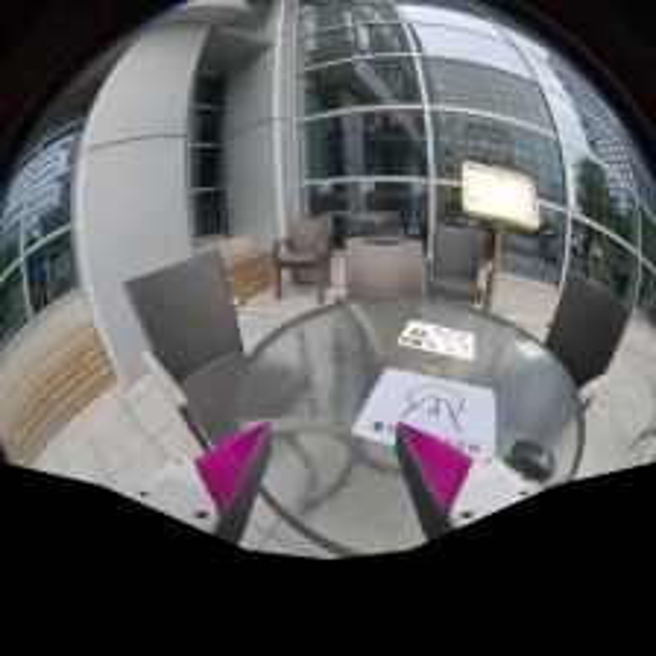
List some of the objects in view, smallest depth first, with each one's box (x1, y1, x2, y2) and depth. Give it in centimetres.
1. white mouse pad: [351, 369, 495, 457], 43.0 cm
2. gold sign stand: [463, 161, 542, 313], 93.7 cm
3. brown wicker chair: [123, 252, 252, 448], 108.8 cm
4. brown wicker chair: [346, 237, 425, 299], 155.5 cm
5. brown wicker chair: [428, 225, 483, 302], 236.1 cm
6. wooden bench: [223, 252, 272, 299], 316.5 cm
7. brown wicker chair: [272, 214, 334, 305], 319.9 cm

